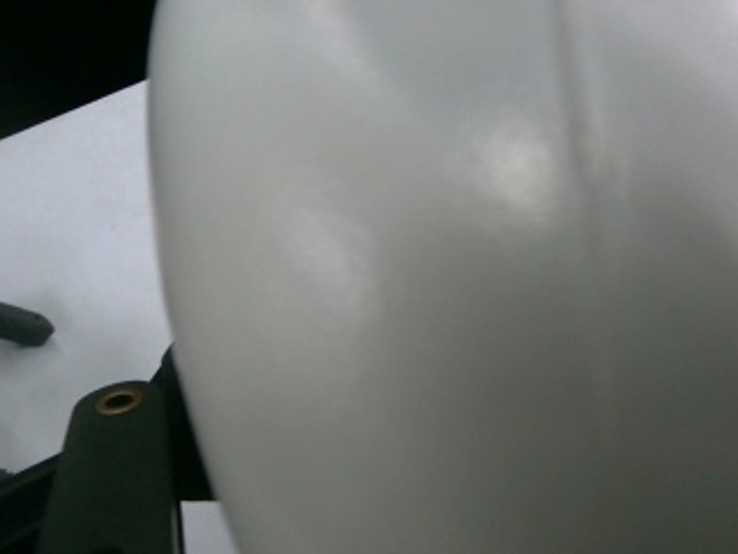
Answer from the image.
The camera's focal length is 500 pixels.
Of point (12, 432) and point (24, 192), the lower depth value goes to point (12, 432).
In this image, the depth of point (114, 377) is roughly twenty-nine centimetres.
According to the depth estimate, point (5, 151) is forty centimetres from the camera.
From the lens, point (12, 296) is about thirty-two centimetres away.
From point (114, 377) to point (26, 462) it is six centimetres.
